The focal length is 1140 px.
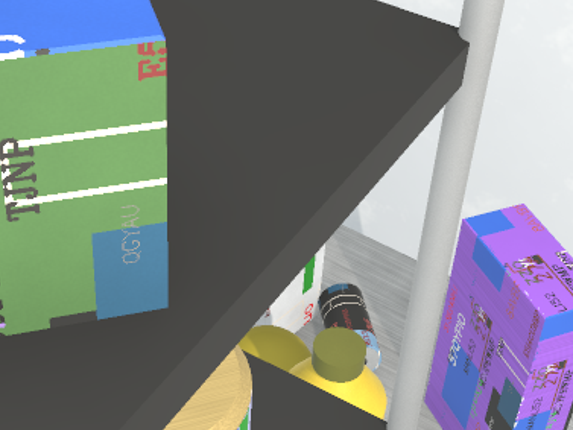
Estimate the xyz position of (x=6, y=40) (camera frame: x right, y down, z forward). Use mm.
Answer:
(-54, -33, 216)

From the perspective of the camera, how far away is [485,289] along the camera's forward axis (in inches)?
26.77

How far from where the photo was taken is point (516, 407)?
680 mm

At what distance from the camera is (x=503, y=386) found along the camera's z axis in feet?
2.25

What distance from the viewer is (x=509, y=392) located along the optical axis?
68.2 centimetres

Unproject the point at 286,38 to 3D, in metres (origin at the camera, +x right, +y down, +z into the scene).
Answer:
(0.000, -0.056, 0.362)

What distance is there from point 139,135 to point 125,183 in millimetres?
12

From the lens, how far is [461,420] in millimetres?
750

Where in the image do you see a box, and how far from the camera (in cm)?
[512, 350], 66.7 cm

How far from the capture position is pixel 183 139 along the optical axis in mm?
320

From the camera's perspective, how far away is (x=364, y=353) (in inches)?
25.30

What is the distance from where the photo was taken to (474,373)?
717 millimetres
